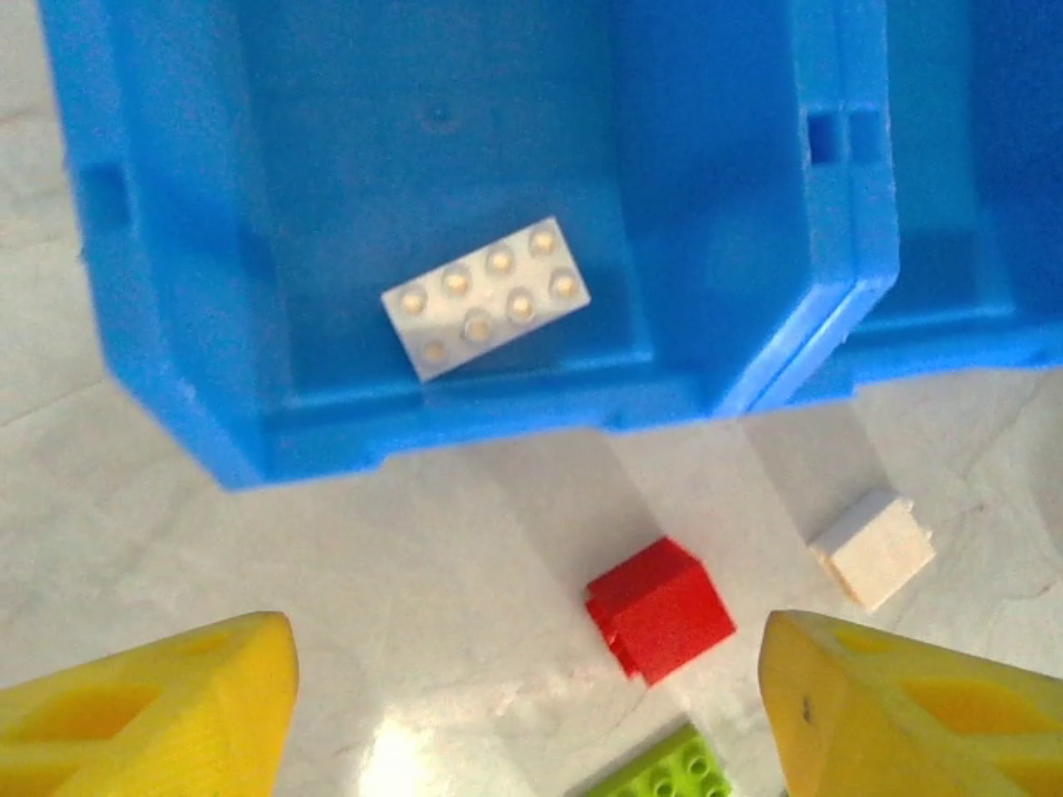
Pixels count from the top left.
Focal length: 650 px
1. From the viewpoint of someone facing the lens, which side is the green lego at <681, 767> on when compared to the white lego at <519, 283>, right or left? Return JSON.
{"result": "left"}
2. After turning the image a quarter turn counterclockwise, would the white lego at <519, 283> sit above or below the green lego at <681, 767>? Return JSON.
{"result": "below"}
